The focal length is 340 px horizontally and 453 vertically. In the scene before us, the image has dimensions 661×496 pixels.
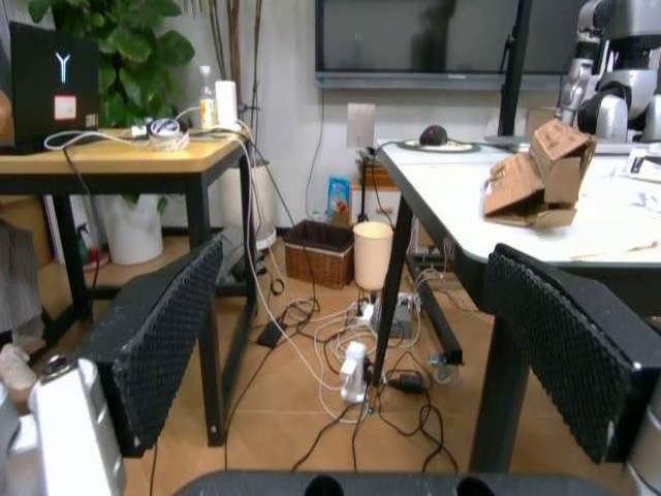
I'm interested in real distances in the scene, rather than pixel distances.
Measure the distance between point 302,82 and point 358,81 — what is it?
442 mm

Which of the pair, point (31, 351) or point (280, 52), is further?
point (280, 52)

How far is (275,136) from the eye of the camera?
102.43 inches

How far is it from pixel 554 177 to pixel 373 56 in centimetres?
222.2

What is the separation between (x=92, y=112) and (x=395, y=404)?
4.488 feet

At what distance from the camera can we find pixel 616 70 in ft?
3.707

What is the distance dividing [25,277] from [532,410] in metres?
1.913

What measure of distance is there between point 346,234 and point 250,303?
2.499ft

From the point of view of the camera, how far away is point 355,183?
7.975ft

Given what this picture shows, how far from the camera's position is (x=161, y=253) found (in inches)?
96.58

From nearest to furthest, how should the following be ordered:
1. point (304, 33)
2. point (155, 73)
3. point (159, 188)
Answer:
point (159, 188)
point (155, 73)
point (304, 33)

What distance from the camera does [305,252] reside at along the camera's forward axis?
2018 mm

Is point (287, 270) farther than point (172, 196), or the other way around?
point (172, 196)

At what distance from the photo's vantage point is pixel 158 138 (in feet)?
3.207

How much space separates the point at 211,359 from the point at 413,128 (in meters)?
2.072

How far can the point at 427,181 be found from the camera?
20.81 inches

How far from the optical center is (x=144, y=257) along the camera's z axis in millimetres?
2319

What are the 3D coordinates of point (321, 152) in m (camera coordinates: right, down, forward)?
(-0.063, -0.570, 2.617)

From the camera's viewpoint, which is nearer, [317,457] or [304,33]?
[317,457]

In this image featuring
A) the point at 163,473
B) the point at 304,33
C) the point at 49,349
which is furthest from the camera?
the point at 304,33

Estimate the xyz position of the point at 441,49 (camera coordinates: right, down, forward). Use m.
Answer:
(0.773, -1.042, 2.309)

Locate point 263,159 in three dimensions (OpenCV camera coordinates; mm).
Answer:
(-518, -531, 2631)

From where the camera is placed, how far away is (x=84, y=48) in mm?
1088
